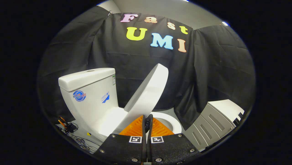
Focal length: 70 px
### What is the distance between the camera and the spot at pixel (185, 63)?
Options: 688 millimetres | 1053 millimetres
1053 millimetres

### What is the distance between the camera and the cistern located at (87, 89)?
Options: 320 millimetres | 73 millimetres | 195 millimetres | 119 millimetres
195 millimetres

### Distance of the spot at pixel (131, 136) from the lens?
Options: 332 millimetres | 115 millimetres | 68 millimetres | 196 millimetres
68 millimetres

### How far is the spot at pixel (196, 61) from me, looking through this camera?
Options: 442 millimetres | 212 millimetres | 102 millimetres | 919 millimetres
919 millimetres

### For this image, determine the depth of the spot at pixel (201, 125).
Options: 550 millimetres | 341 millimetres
341 millimetres

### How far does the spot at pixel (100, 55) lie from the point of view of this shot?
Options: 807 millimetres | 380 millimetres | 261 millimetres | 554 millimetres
807 millimetres

